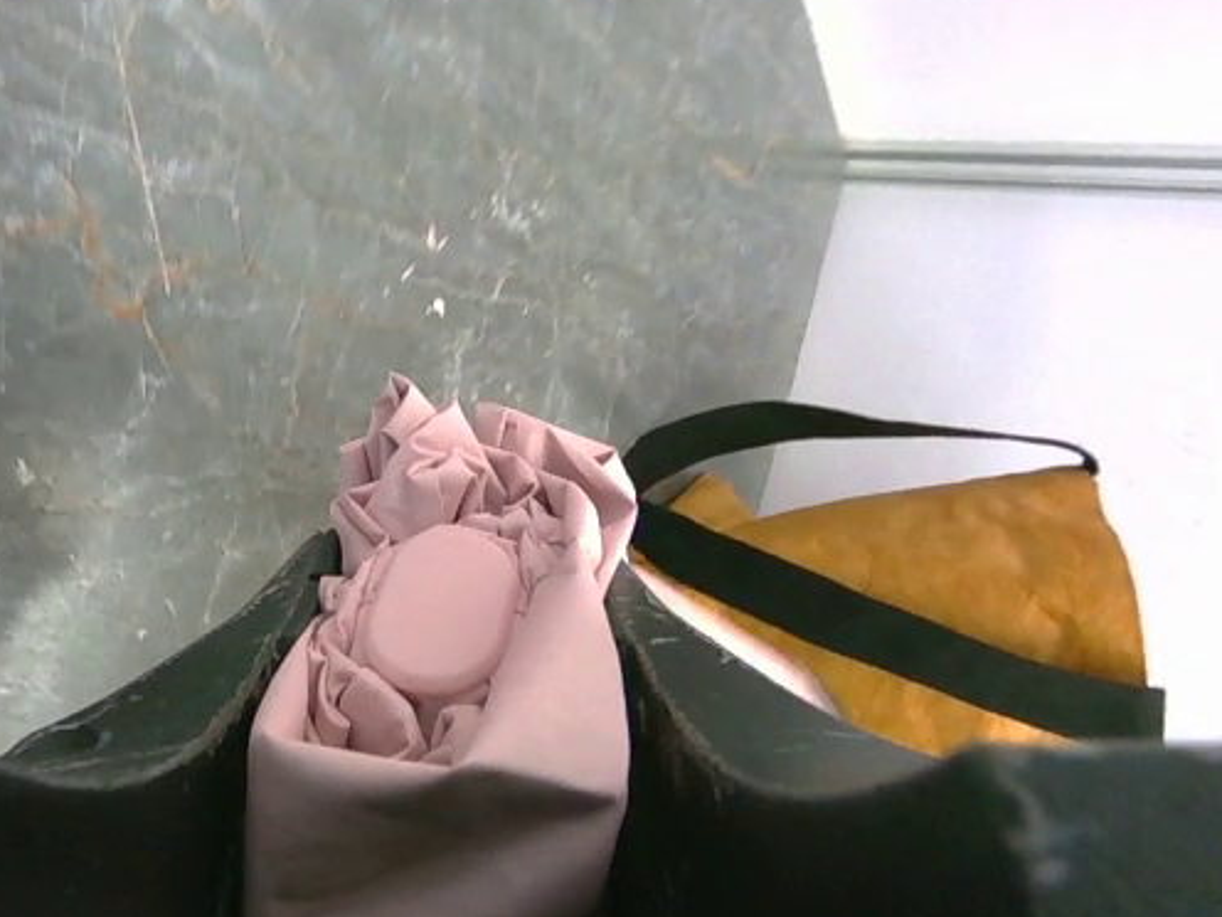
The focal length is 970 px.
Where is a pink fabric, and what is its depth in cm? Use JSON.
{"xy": [434, 812], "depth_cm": 8.5}
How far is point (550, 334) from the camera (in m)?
0.427
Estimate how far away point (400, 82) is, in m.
0.311
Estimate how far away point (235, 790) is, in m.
0.078
